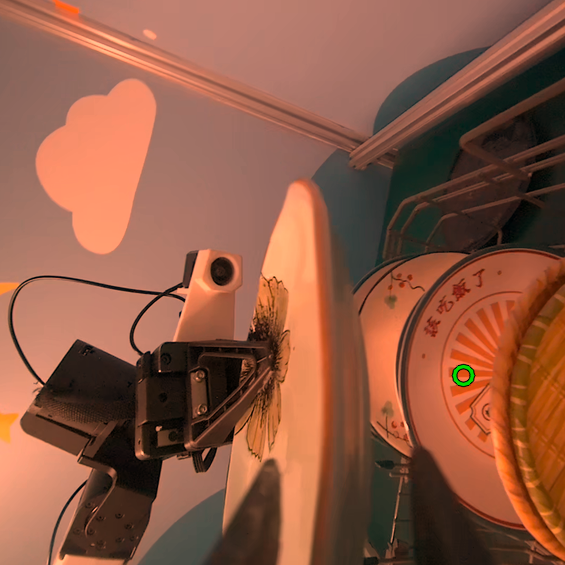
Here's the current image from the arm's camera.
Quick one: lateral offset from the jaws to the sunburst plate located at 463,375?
right: 4.1 inches
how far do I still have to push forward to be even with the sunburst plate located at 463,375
roughly 6.1 inches
